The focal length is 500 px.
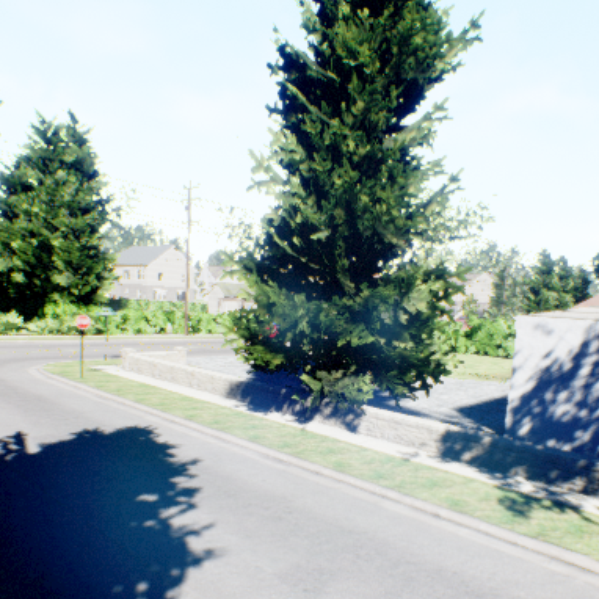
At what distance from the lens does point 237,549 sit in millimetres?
6645

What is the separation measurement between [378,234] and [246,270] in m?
4.07

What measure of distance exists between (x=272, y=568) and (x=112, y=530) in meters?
2.53

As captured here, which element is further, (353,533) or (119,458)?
(119,458)

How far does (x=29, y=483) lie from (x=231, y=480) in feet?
11.4

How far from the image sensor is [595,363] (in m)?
12.3

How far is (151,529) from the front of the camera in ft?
23.5

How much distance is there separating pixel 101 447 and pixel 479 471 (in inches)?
327

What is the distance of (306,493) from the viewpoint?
8.86m

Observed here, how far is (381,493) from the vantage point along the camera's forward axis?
29.1 feet

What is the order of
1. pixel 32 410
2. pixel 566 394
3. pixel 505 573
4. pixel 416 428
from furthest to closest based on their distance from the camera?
1. pixel 32 410
2. pixel 566 394
3. pixel 416 428
4. pixel 505 573

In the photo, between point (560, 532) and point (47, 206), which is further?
point (47, 206)

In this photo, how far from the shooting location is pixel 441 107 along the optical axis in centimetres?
1332

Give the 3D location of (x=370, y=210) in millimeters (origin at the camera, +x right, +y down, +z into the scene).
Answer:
(1948, -2268, 13755)

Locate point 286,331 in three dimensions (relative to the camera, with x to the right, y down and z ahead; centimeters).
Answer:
(-31, 91, 1316)

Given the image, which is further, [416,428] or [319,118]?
[319,118]

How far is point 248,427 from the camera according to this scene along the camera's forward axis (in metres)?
13.0

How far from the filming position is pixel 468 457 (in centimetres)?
1078

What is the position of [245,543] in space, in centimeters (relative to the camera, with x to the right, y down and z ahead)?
(-77, 351, 684)

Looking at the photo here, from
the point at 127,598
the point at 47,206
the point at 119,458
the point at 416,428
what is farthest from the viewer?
the point at 47,206

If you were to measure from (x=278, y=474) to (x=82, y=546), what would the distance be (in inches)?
161

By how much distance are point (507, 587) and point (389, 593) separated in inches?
63.4

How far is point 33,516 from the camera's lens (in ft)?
24.4
